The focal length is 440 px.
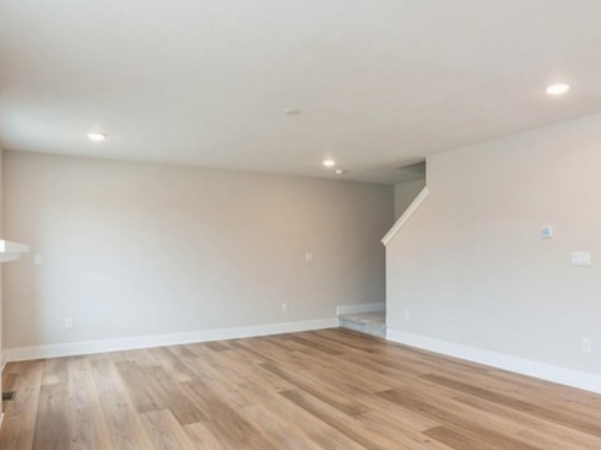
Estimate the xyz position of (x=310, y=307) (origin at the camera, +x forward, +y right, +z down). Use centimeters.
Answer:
(732, 19, 138)

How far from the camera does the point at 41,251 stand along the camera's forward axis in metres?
5.66

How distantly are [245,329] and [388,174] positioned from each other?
131 inches

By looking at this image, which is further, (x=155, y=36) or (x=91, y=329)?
(x=91, y=329)

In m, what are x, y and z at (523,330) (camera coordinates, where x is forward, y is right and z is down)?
(4.37, 2.31, 1.09)

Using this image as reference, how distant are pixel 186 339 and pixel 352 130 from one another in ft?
12.5

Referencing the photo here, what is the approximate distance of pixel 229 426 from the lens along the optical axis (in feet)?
10.9

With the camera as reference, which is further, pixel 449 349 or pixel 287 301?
pixel 287 301

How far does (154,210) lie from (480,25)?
5.00 m

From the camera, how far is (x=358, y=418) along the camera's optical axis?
3.36m

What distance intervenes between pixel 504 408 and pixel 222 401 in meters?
2.37

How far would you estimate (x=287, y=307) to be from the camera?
7.13m

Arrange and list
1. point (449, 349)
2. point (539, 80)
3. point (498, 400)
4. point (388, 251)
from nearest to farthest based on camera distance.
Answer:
point (539, 80)
point (498, 400)
point (449, 349)
point (388, 251)

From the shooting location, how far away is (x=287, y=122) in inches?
167

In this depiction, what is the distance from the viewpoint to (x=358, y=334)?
6700mm

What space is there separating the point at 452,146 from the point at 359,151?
110cm

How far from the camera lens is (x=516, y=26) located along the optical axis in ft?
7.64

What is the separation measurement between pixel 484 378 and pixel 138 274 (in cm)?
452

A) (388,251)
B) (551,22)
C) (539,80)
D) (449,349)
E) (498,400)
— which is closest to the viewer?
(551,22)

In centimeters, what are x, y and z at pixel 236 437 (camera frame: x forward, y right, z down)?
(311, -44, 150)

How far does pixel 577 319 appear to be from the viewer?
390cm

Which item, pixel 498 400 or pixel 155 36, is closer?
pixel 155 36

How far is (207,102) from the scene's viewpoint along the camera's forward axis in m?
3.71
